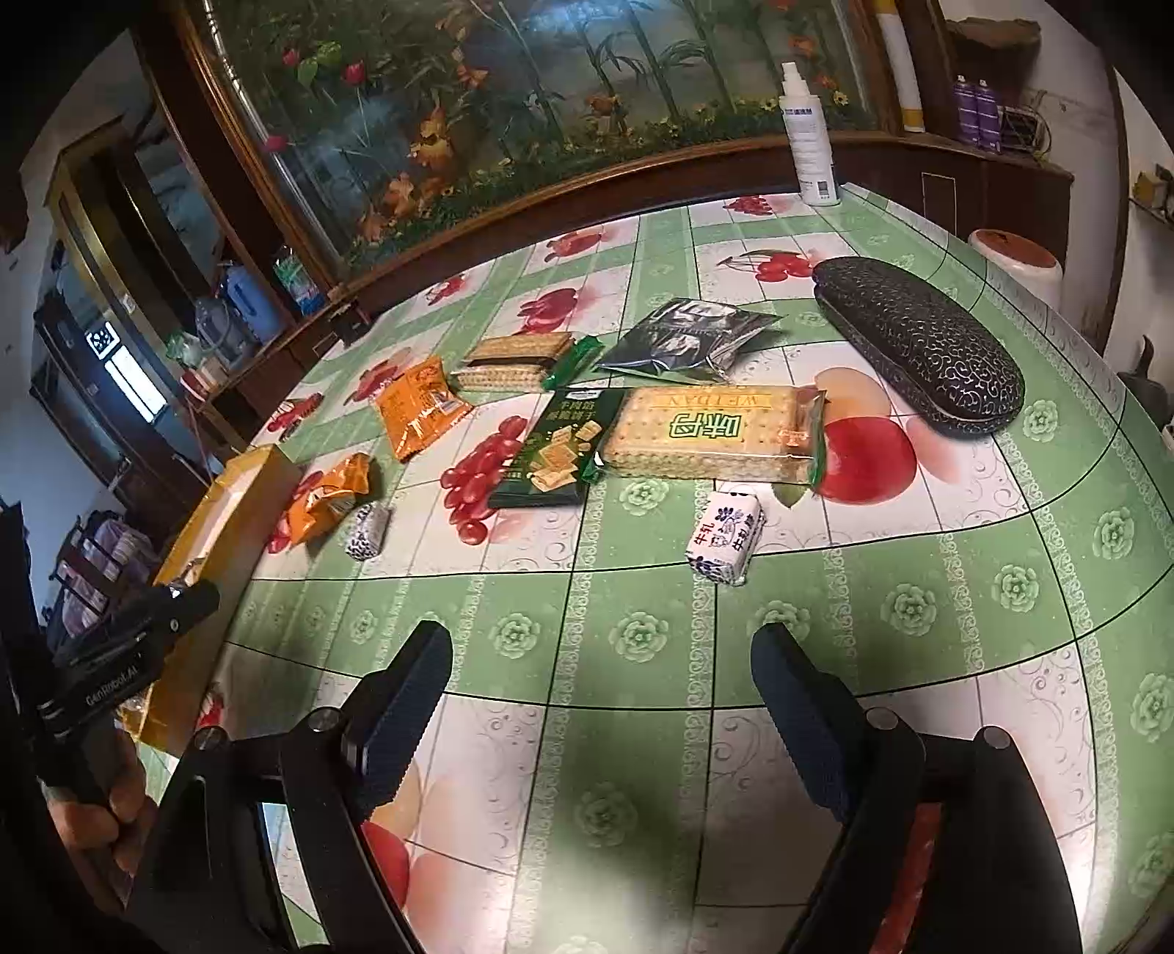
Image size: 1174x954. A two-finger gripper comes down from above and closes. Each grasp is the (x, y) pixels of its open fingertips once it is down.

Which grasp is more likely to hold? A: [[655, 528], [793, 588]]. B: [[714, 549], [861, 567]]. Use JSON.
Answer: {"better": "A", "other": "finger_hits_object"}

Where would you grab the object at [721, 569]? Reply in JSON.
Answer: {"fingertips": [[675, 532], [781, 555]]}

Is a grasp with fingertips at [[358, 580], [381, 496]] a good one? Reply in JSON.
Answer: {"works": false, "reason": "blocked"}

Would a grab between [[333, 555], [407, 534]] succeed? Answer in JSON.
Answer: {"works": true}

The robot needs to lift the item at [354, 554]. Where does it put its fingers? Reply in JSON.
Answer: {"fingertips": [[339, 557], [406, 508]]}

